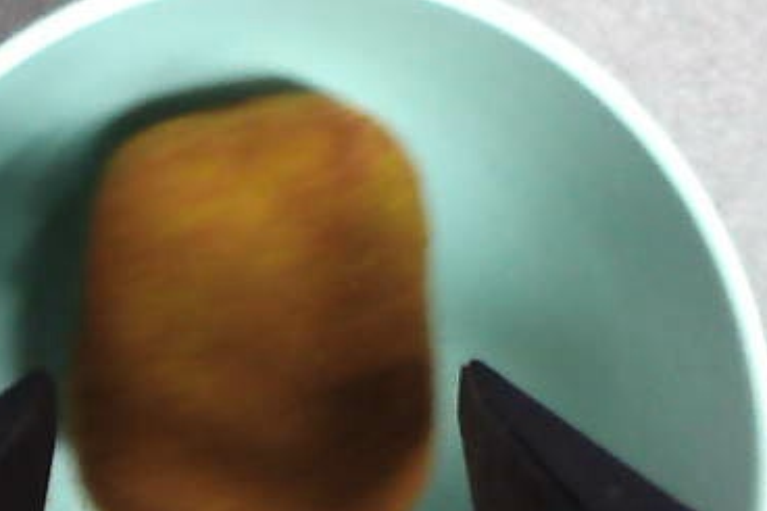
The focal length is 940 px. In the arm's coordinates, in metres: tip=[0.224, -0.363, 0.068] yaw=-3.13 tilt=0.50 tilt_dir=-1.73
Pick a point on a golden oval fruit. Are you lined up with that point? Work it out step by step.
Golden oval fruit: pixel (251, 288)
Spot straight below the gripper: (269, 393)
Gap right in the image ≈ -0.003 m
Gap up in the image ≈ 0.013 m
Image right, in the arm's axes = (cos(yaw), sin(yaw)) = (cos(-3.13), sin(-3.13)) = (-1.000, -0.012)
Image up, in the arm's axes = (-sin(yaw), cos(yaw)) = (0.012, -1.000)
Move = gap right · image right + gap up · image up = -0.003 · (-1.000, -0.012) + 0.013 · (0.012, -1.000) = (0.003, -0.013) m
Target = tip + move = (0.224, -0.363) + (0.003, -0.013) = (0.227, -0.376) m
Distance to move = √(0.003² + (-0.013)²) = 0.013 m
Lined up (within 0.02 m)? 0.013 < 0.02, so yes
